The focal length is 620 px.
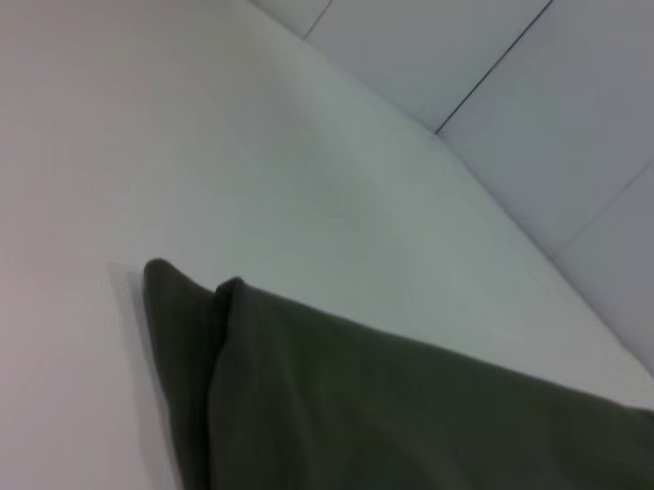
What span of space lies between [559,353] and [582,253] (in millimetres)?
427

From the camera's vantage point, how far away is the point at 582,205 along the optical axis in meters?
1.022

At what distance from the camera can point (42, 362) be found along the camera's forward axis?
19.3cm

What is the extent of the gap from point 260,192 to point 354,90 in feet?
2.066

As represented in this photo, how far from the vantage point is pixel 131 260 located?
263mm

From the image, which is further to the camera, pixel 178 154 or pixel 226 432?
pixel 178 154

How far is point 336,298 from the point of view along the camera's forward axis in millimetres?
371

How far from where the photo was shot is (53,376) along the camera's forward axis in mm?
192

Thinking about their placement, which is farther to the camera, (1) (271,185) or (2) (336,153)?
(2) (336,153)

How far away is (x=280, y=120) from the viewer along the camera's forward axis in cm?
59.4

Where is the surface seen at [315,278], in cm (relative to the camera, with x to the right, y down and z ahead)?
(-0.3, 1.8, 37.4)

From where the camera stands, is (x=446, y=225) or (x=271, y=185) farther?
(x=446, y=225)

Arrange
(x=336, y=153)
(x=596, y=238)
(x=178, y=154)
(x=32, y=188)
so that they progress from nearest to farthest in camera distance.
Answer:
(x=32, y=188)
(x=178, y=154)
(x=336, y=153)
(x=596, y=238)

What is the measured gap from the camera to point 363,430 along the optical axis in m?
0.273

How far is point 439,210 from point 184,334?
1.857ft

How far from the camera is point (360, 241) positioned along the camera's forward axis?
0.482m

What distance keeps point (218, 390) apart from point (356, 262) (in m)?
0.224

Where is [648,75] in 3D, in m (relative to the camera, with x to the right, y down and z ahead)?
(0.521, -0.277, 0.997)

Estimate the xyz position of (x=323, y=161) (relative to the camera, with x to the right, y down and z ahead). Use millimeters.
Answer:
(3, -82, 586)

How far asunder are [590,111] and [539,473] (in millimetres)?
840

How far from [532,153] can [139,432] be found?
3.411 ft

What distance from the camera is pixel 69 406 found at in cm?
18.7

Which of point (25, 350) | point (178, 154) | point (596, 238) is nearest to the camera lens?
point (25, 350)
